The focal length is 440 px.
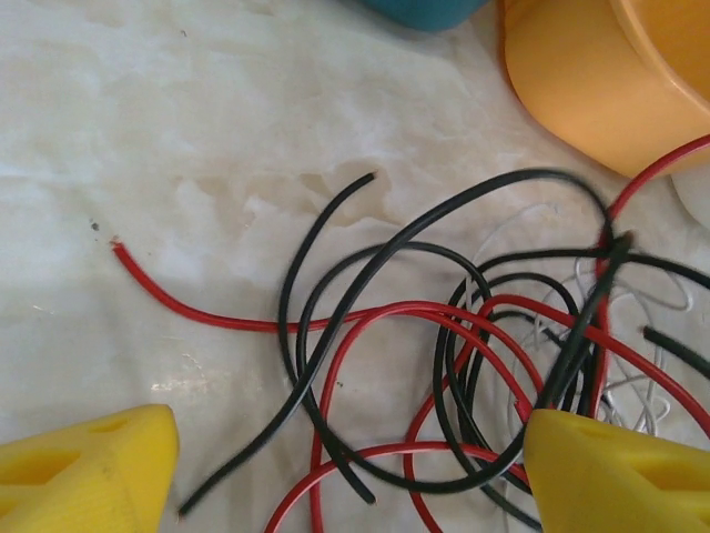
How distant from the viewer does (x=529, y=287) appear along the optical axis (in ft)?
0.671

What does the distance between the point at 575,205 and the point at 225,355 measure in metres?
0.204

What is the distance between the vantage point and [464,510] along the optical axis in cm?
16.0

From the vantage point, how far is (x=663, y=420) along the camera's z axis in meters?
0.237

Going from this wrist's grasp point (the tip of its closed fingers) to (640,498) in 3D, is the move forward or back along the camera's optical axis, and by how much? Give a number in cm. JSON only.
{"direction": "back", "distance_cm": 3.4}

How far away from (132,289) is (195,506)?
2.44 inches

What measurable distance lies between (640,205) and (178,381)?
0.290m

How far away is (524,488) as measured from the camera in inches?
6.38

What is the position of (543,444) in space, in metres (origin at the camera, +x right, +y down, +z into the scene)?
(0.039, 0.035, 0.087)

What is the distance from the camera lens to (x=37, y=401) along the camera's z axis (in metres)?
0.105

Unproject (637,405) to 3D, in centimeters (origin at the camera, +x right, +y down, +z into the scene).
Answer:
(15.3, 7.2, 22.9)

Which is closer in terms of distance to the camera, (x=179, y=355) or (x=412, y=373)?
(x=179, y=355)

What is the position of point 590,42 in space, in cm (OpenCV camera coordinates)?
(10.4, -9.7, 18.4)

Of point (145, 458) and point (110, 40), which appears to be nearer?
point (145, 458)

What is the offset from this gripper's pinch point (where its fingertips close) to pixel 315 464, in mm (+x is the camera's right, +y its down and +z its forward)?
(-11, 26, 41)

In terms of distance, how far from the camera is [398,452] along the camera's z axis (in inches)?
5.75

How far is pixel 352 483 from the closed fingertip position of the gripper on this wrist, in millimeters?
48

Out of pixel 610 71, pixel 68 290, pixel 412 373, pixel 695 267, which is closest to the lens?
pixel 68 290

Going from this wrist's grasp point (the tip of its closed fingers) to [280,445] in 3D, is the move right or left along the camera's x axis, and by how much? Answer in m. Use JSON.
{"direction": "left", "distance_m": 0.021}

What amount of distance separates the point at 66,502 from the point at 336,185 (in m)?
0.126

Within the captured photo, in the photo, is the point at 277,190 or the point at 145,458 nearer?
the point at 145,458

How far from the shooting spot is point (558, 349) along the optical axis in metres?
0.205

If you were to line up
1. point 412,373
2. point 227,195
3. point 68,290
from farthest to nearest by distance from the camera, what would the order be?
point 412,373, point 227,195, point 68,290

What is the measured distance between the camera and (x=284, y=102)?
0.159 metres

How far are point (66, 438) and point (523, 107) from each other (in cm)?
24.4

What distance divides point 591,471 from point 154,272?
0.114m

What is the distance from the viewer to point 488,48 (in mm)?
230
